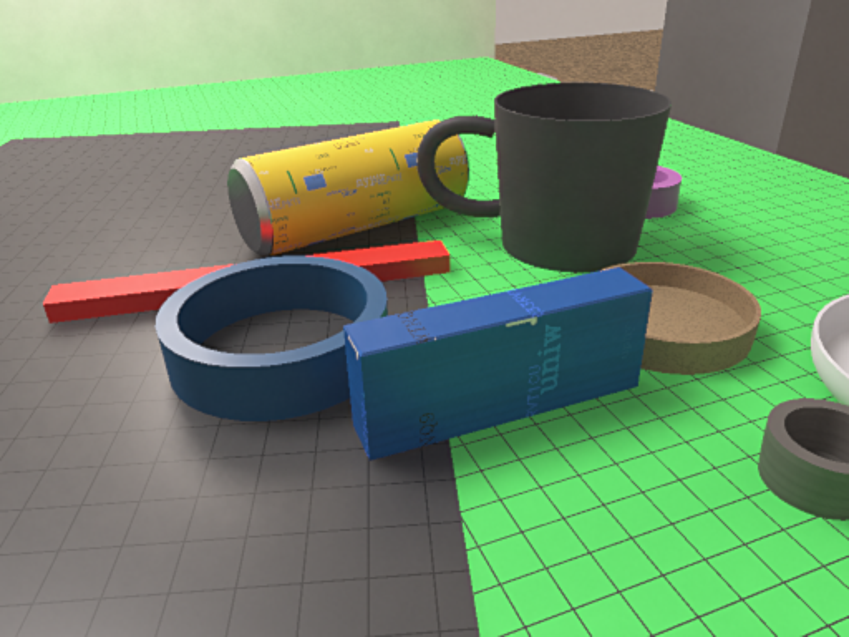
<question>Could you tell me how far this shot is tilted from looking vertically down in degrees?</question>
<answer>60</answer>
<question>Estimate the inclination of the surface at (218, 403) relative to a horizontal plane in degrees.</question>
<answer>90</answer>
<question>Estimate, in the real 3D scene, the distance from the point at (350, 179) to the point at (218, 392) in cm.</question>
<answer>16</answer>
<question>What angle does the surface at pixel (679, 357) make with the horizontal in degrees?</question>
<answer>88</answer>
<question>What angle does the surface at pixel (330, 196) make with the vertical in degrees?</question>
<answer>14</answer>
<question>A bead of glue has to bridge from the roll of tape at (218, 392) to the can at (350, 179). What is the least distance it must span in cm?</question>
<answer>4</answer>
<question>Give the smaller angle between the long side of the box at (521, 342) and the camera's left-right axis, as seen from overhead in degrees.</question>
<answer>21</answer>
